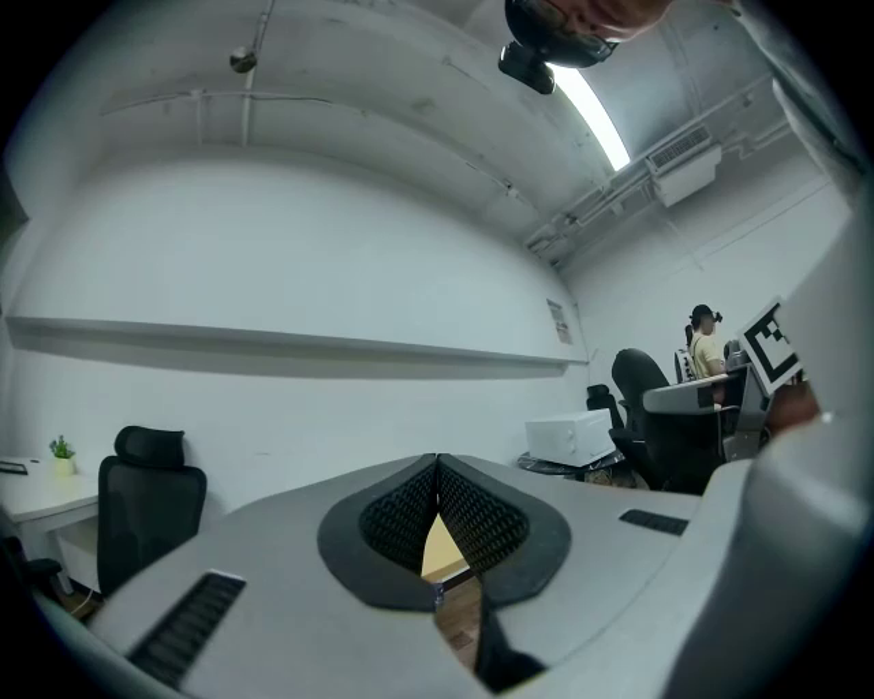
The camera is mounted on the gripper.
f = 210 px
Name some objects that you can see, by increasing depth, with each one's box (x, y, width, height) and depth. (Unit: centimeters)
white box: [526, 410, 90, 57]; 86.7 cm
black office chair: [586, 385, 38, 44]; 213.9 cm

